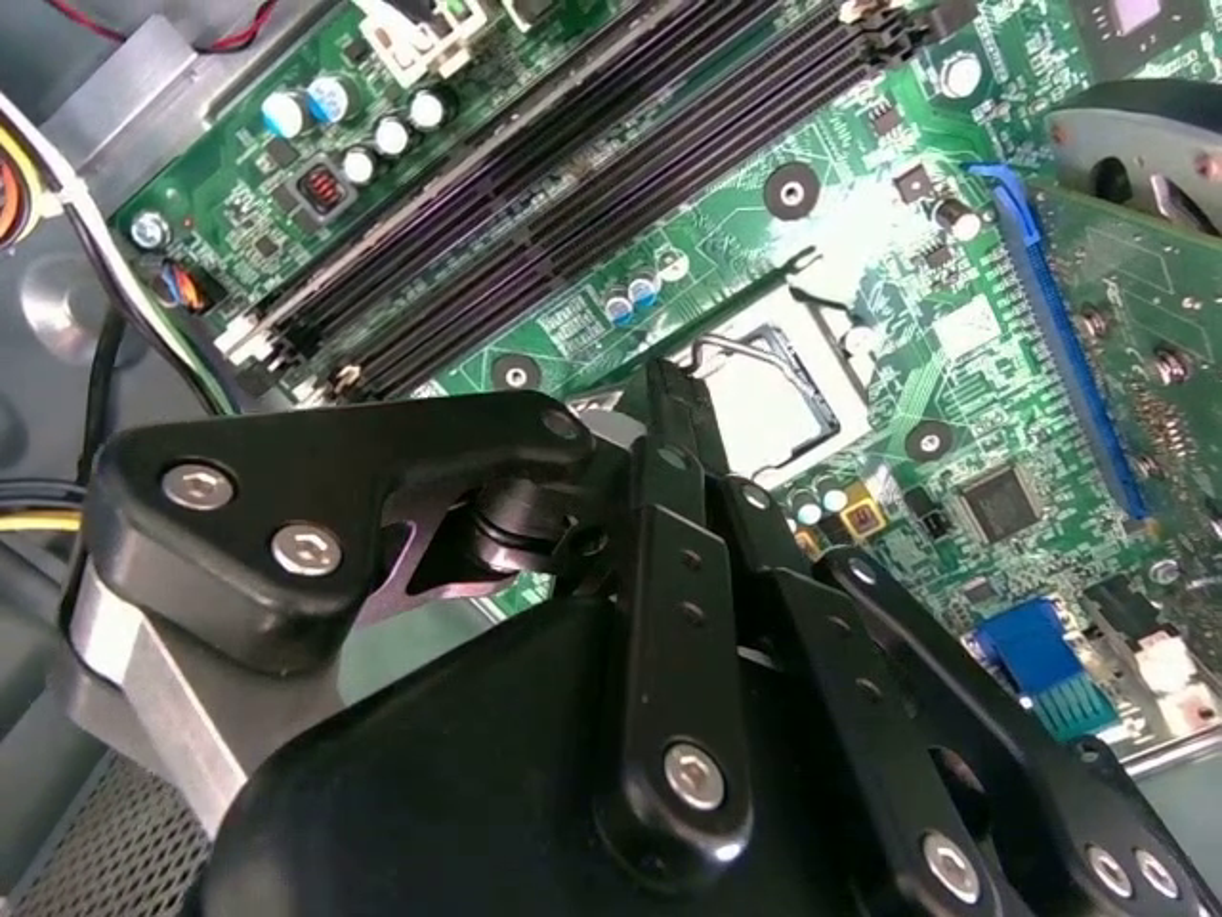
**Question:** Judging by the image, how wide do you think the chip at (999, 505) is (centimetres)?
**Answer:** 1.6

**Question:** Find which of the motherboard and the chip at (999, 505) lies farther from the camera.
**Answer:** chip

**Question:** Could you work out the distance between the motherboard at (816, 205) and the chip at (999, 505) (centimetres)?
**Answer:** 9.8

